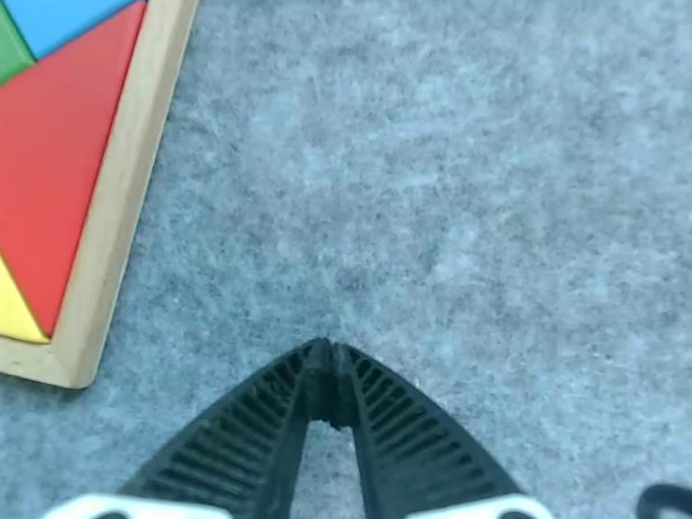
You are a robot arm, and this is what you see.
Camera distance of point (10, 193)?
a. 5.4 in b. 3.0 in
a. 5.4 in
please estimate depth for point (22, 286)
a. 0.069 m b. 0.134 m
b. 0.134 m
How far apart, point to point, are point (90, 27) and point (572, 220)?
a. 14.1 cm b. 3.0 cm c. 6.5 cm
a. 14.1 cm
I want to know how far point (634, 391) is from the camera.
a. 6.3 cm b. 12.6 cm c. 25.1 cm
b. 12.6 cm
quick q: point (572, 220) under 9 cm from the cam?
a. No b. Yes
a. No
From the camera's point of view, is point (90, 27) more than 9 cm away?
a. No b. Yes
b. Yes
